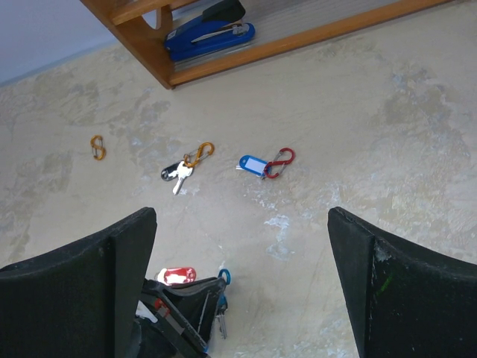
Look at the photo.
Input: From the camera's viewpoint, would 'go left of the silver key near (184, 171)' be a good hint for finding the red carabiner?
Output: no
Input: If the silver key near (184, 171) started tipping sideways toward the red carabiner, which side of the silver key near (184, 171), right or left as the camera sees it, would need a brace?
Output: right
